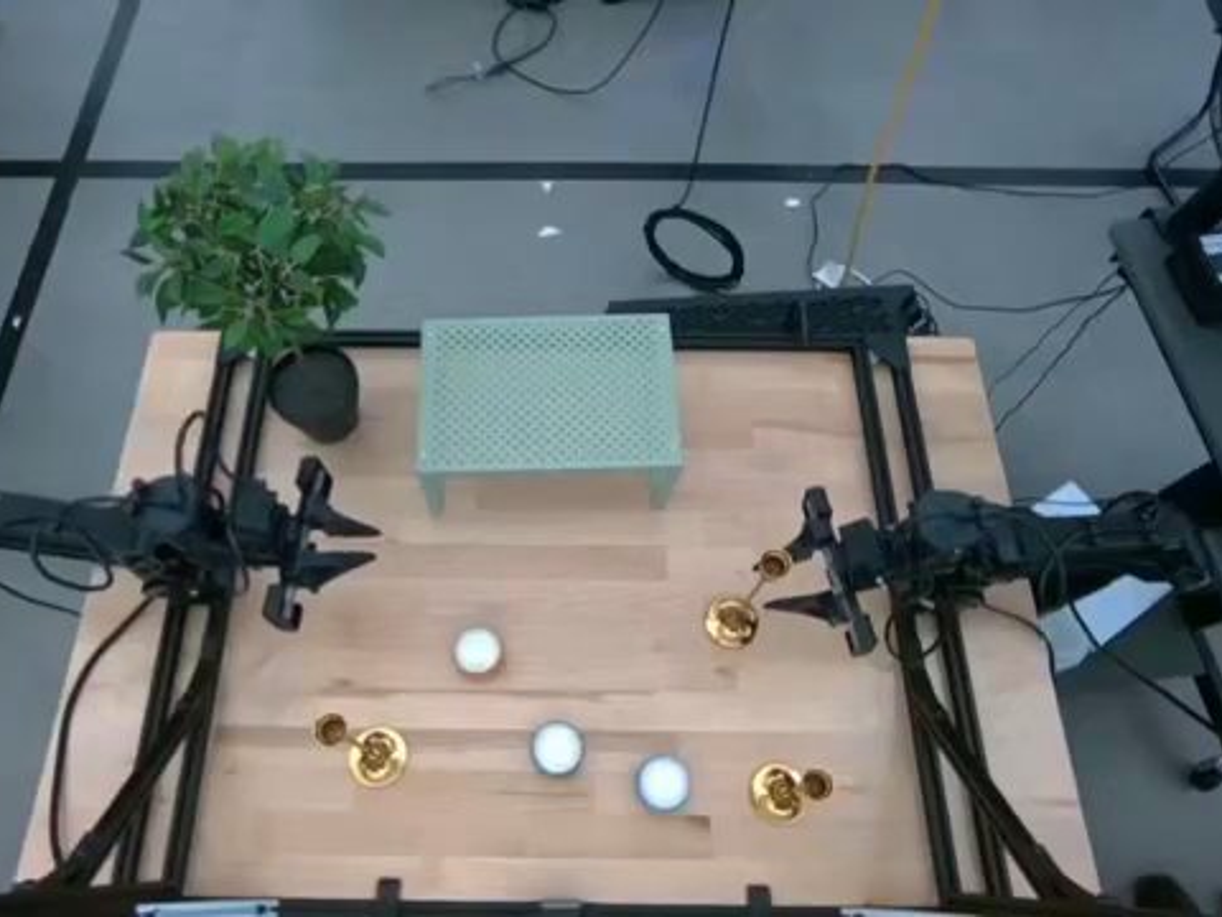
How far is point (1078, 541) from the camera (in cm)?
84.0
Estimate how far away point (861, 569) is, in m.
0.804
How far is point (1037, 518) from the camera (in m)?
0.846
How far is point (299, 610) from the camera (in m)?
0.847
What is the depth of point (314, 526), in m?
0.869
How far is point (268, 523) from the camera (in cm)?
78.4
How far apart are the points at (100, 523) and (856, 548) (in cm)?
77.6
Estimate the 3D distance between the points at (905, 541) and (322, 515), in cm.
60.8
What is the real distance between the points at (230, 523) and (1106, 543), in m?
0.909
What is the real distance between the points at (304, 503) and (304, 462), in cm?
4.3
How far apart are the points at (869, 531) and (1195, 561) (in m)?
0.381
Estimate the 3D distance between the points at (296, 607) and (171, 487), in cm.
17.5
